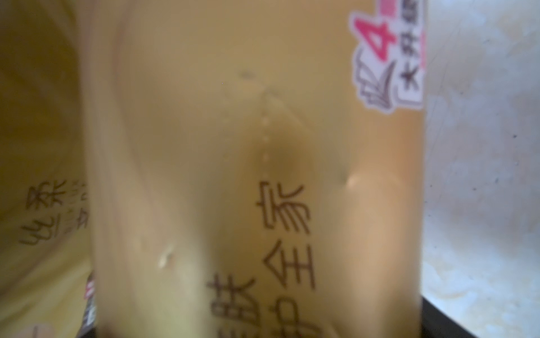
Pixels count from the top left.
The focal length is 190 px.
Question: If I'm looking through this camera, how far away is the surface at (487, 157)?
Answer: approximately 115 millimetres

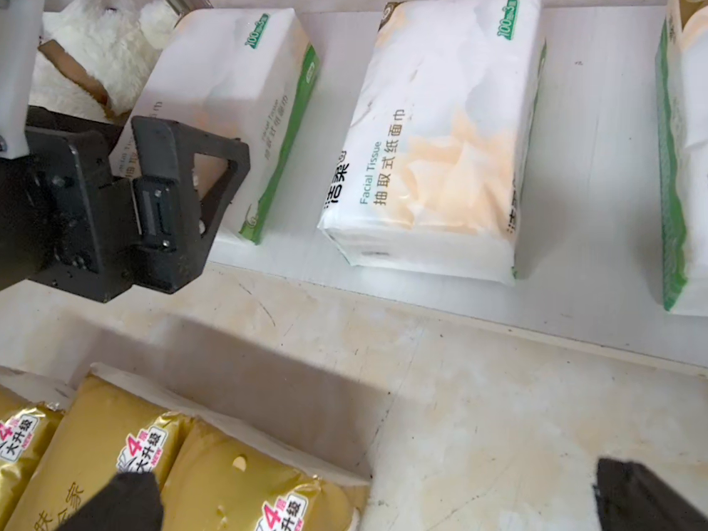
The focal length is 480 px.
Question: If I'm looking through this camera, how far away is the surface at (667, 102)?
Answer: approximately 212 millimetres

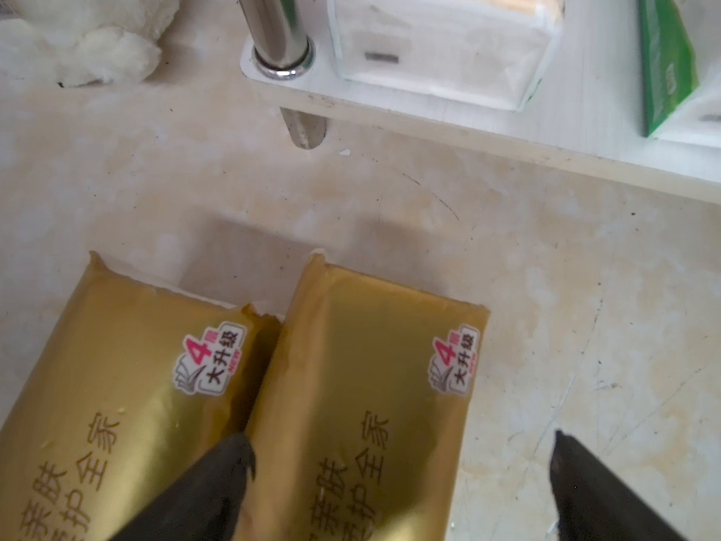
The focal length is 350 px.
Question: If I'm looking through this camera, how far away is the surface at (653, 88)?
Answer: approximately 156 millimetres

